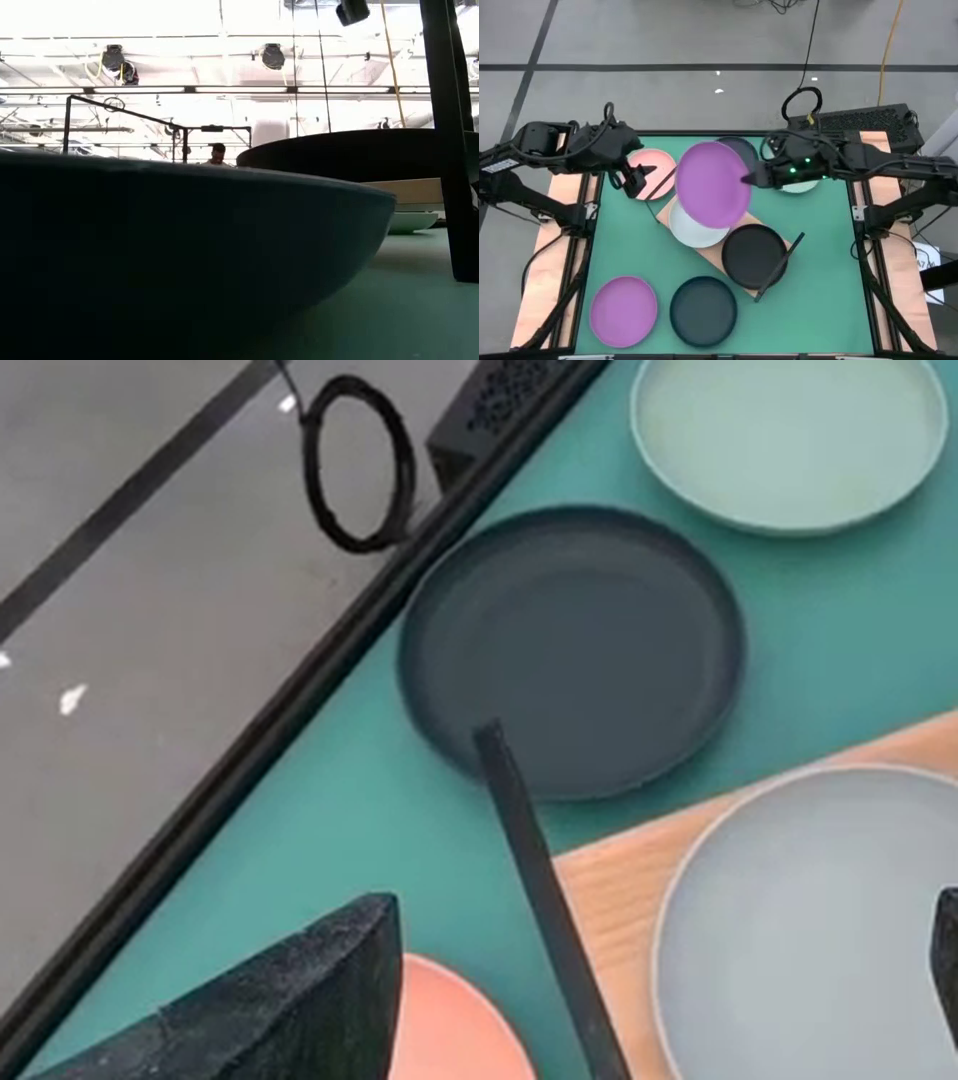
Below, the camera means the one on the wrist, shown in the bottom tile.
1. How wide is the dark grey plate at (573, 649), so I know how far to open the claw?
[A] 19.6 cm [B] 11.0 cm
A
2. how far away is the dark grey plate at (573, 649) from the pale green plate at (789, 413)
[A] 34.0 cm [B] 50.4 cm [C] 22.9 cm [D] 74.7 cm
C
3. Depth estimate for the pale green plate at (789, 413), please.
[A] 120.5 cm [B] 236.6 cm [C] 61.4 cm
C
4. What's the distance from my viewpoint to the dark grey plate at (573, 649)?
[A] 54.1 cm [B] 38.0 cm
A
